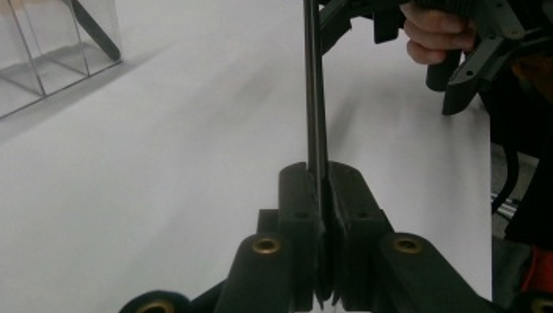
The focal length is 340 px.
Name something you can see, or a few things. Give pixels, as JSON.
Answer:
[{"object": "stick", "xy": [313, 90]}]

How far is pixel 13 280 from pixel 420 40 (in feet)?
0.948

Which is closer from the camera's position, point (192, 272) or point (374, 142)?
point (192, 272)

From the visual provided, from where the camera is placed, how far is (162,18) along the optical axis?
0.411 metres

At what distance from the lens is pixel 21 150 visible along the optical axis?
22.6 centimetres

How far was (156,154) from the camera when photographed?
0.241m

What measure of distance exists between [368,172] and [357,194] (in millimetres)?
178

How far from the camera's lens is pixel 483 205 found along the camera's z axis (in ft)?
0.825

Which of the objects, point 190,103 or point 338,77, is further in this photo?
point 338,77

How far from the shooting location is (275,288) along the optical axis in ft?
0.194

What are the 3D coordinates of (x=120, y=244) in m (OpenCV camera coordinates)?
(-0.085, 0.048, 0.186)

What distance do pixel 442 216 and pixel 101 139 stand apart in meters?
0.249

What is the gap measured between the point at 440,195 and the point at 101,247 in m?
0.230

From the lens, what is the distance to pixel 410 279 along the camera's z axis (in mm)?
60

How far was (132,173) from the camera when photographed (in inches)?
8.88

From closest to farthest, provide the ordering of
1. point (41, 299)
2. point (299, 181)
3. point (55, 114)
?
1. point (299, 181)
2. point (41, 299)
3. point (55, 114)

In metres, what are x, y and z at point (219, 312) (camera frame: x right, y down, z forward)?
(-0.009, 0.025, 0.054)

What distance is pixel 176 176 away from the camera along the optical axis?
0.750 feet
